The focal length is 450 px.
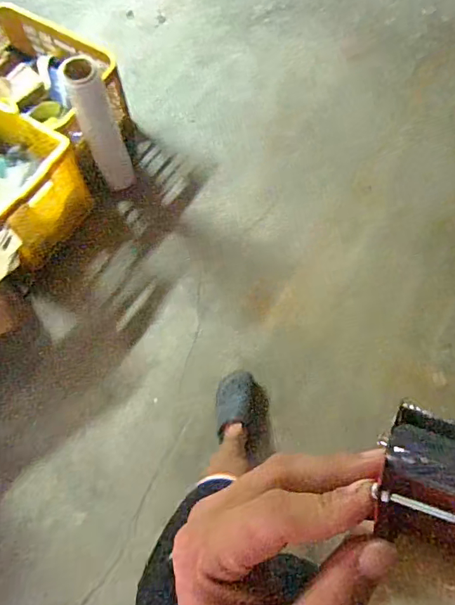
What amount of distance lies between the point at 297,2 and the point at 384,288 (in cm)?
161.8

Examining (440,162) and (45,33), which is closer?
(45,33)

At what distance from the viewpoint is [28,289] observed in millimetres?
1419

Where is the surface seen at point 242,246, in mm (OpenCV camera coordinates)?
(52, -199, 1554)

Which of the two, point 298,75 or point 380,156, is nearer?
point 380,156

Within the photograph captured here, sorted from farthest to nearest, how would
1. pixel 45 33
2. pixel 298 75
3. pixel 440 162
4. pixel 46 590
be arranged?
pixel 298 75 > pixel 440 162 > pixel 45 33 > pixel 46 590

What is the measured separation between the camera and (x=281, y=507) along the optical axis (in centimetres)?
19.0

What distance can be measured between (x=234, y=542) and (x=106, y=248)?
1464 mm

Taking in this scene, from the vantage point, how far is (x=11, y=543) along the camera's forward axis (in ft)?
4.29

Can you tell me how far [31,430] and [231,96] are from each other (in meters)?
1.42

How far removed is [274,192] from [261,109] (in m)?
0.41

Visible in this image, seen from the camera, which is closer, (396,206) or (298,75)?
(396,206)

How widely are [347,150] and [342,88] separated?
0.34m

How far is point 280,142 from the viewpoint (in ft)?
5.66

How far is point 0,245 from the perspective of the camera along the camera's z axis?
118.3 centimetres

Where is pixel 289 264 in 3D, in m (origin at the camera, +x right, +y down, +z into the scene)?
(0.215, -0.134, 1.548)

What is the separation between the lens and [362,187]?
5.313ft

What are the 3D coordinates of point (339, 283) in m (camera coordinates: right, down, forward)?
(0.380, -0.066, 1.502)

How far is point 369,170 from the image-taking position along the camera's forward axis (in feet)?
5.43

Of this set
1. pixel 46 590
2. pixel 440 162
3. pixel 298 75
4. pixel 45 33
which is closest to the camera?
pixel 46 590

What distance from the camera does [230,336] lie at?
1.46 m

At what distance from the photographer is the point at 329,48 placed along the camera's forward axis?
1.93 meters

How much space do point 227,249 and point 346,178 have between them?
0.54 metres
